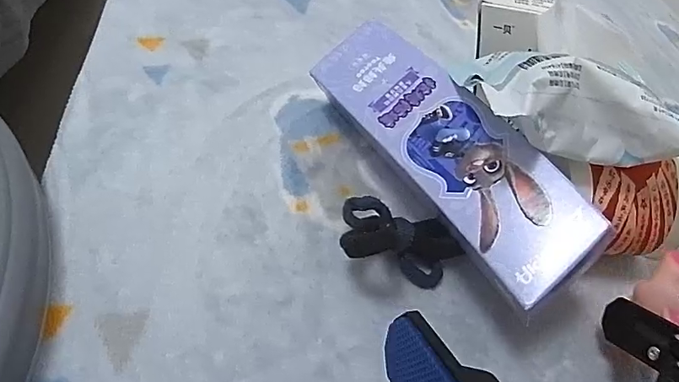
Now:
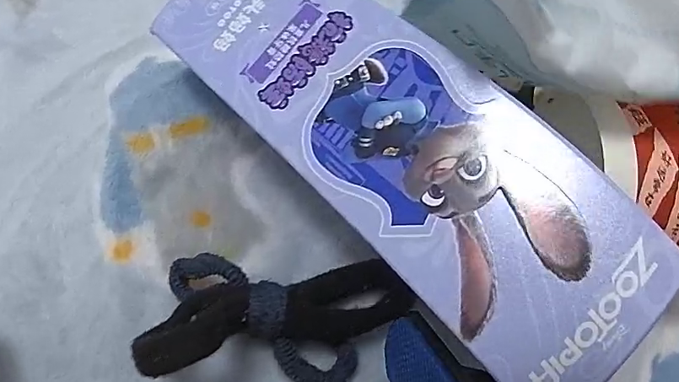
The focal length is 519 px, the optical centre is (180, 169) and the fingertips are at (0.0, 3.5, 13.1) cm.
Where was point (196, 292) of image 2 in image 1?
[361, 219]
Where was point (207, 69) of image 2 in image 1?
[348, 102]
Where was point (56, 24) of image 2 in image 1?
[225, 67]
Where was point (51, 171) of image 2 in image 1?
[245, 161]
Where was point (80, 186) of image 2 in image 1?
[267, 170]
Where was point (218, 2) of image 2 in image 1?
[357, 62]
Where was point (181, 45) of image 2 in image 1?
[332, 85]
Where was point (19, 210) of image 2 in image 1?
[230, 183]
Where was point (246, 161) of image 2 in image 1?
[365, 160]
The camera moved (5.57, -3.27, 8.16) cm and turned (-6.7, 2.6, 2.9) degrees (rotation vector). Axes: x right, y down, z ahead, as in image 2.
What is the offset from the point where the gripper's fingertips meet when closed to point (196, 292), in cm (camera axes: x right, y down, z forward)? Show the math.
Same point in image 1: (361, 219)
Lens distortion: small
Without the rotation = (361, 219) rotated by (6.7, -2.6, -2.9) degrees = (335, 149)
Disparity in y = 149 - 292 = -143 px
Pixels from centre = 149 - 169 = -20 px
Depth = (focal length · move down - pixels from centre · move ahead) / disparity = (519 · (-3.27) - (-20) · 8.16) / (-143) = (-1697.13 - (-163.2)) / (-143) = -1533.93 / (-143) = 10.7 cm
Right of the camera = (x - centre x) · depth / focal length = (196 - 180) · 10.7 / 519 = 0.3 cm
Down from the camera = (y - centre y) · depth / focal length = (292 - 169) · 10.7 / 519 = 2.5 cm
From the fingertips = (right, down, depth) - fingertips = (0.3, 2.5, 10.7) - (0.0, 3.5, 13.1) = (0.3, -1.0, -2.4) cm
Would closing now pinch that exact spot? maybe
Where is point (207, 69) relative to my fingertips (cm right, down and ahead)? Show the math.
Same point in image 1: (348, 102)
Lens distortion: too large to triangulate
Depth by eye ≈ 13.7 cm
Right of the camera = (x - centre x) · depth / focal length = (207 - 180) · 13.7 / 519 = 0.7 cm
Down from the camera = (y - centre y) · depth / focal length = (69 - 169) · 13.7 / 519 = -2.6 cm
From the fingertips = (right, down, depth) - fingertips = (0.7, -2.6, 13.7) - (0.0, 3.5, 13.1) = (0.7, -6.1, 0.6) cm
Would closing now pinch that exact spot? no
